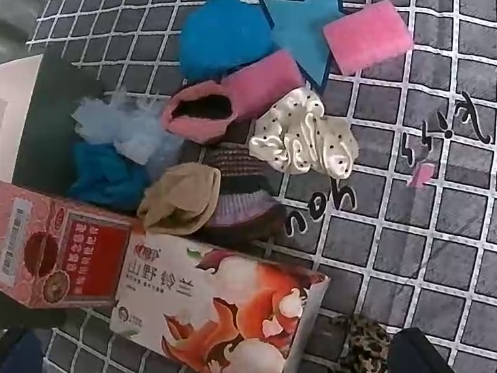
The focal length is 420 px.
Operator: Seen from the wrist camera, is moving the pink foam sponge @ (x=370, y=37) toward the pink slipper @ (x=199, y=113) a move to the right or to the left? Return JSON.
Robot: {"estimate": "left"}
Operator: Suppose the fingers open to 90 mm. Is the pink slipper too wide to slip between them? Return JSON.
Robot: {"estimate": false}
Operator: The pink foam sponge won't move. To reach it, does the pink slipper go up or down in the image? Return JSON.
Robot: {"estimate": "up"}
